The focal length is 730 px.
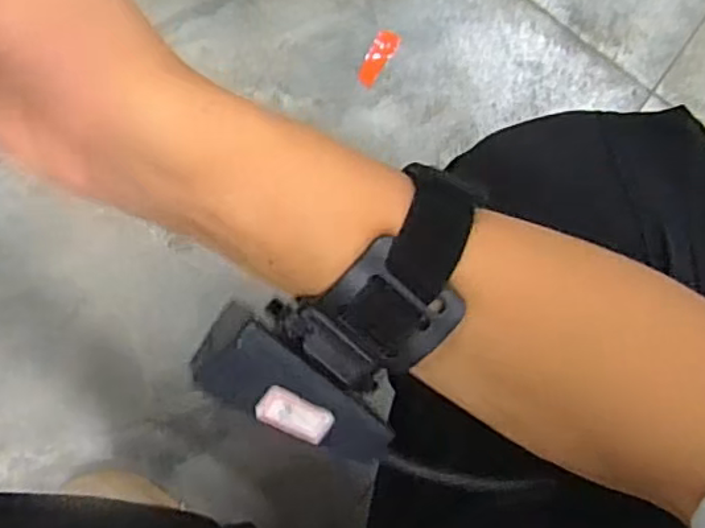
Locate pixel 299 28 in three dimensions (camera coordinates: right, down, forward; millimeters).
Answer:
(-46, -202, 628)

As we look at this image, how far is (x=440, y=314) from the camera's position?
0.720 ft

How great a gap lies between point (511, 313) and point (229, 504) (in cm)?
47.9

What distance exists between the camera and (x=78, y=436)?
643 millimetres

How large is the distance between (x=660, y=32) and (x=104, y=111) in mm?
592

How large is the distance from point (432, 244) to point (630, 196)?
0.112 m

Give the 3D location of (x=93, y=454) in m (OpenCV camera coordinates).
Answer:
(-0.228, 0.168, 0.645)

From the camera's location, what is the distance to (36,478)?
0.637 meters

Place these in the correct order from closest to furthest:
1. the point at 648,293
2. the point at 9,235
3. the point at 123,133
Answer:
1. the point at 123,133
2. the point at 648,293
3. the point at 9,235

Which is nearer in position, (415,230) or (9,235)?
(415,230)

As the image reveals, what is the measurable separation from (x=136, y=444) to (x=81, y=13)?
0.522 m

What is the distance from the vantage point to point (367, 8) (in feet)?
2.062

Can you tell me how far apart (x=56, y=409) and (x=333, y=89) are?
369 millimetres

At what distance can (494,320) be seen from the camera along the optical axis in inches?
8.93

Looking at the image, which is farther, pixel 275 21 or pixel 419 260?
pixel 275 21

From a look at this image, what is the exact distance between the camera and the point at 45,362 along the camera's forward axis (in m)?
0.635

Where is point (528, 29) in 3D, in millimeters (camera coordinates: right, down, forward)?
(154, -204, 640)

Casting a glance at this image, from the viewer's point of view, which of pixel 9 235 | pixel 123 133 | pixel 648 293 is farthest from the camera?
pixel 9 235

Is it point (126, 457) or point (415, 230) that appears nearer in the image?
point (415, 230)

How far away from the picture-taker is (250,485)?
0.633m

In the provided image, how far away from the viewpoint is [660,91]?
0.644m

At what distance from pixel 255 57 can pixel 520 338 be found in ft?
1.539

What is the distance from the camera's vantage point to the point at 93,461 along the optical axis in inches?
25.41
